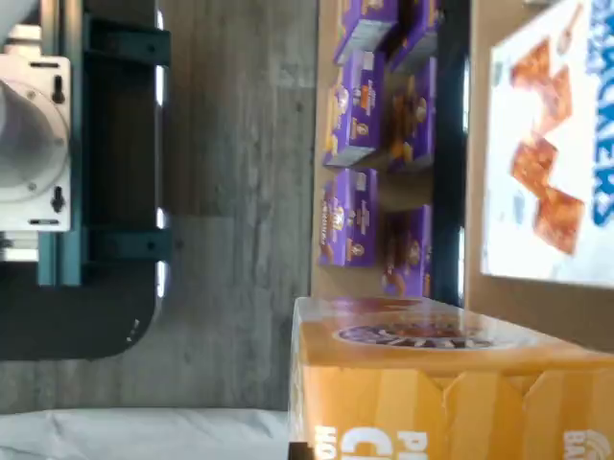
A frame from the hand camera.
**Along the viewing direction, how far away is point x=598, y=334? (Unit: inches) Use a full sentence.**
Point x=598, y=334 is at a depth of 14.8 inches.

**Determine whether point x=177, y=102 is positioned at a distance of less than 100 inches from the camera. Reply YES or NO.**
YES

**Estimate how far from the lens point x=314, y=149 is. (Unit: inches) Use a full sentence.**
Measured from the camera, point x=314, y=149 is 41.7 inches away.

**Estimate how far from the lens point x=346, y=276 is. (Unit: inches) Use a full sentence.**
The range from the camera to point x=346, y=276 is 40.5 inches.

